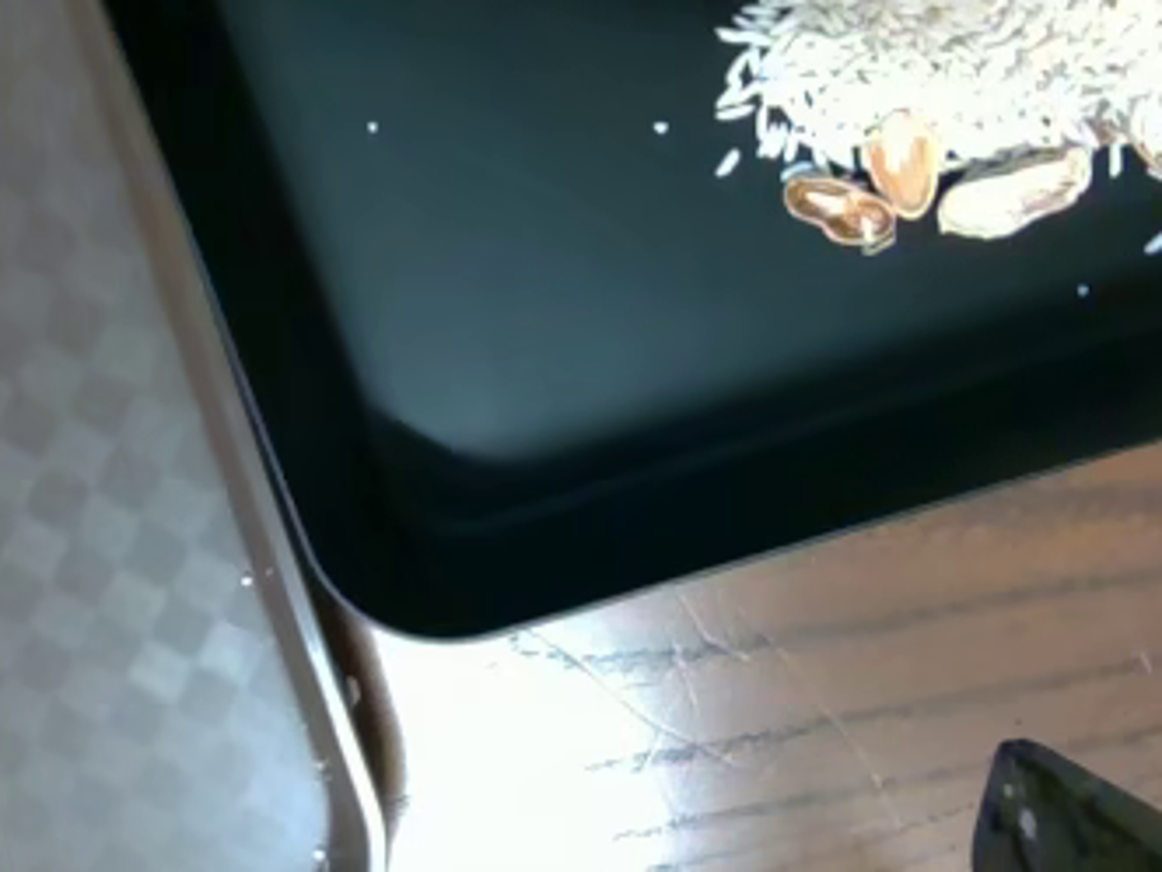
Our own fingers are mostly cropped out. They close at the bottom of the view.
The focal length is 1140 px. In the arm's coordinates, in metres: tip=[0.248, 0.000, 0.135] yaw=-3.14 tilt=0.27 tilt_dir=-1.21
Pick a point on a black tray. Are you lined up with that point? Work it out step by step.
Black tray: at (603, 386)
Where the gripper would land: (514, 481)
Offset right in the picture ~ 0.018 m
Offset up in the picture ~ 0.020 m
Picture right, in the arm's axes = (cos(yaw), sin(yaw)) = (cos(-3.14), sin(-3.14)) = (-1.000, -0.002)
Picture up, in the arm's axes = (-sin(yaw), cos(yaw)) = (0.002, -1.000)
Move = offset right * picture right + offset up * picture up = 0.018 * (-1.000, -0.002) + 0.020 * (0.002, -1.000) = (-0.018, -0.020) m
Goal = tip + move = (0.248, 0.000) + (-0.018, -0.020) = (0.230, -0.020) m
Distance to move = sqrt((-0.018)**2 + (-0.020)**2) = 0.027 m
Lined up (within 0.02 m)? 0.027 >= 0.02, so no
